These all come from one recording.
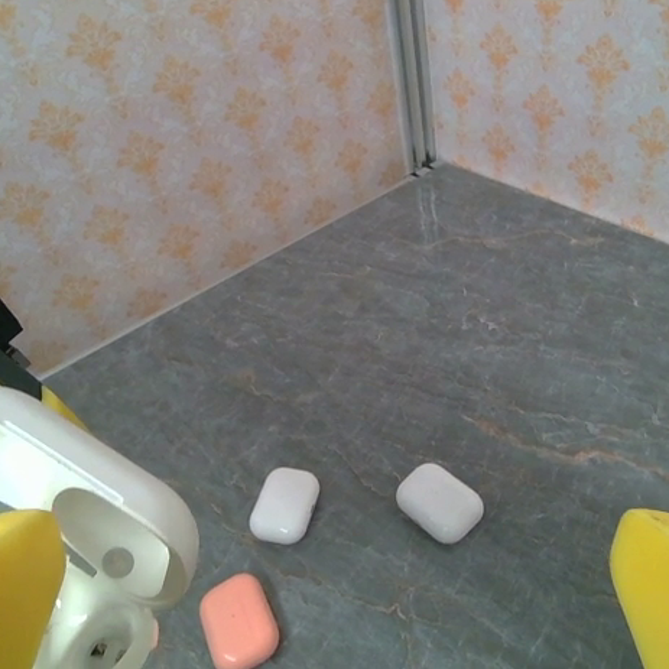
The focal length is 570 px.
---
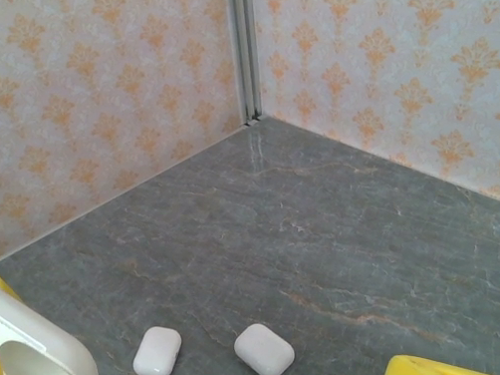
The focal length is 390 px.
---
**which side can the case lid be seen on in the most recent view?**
left

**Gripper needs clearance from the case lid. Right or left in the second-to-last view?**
right

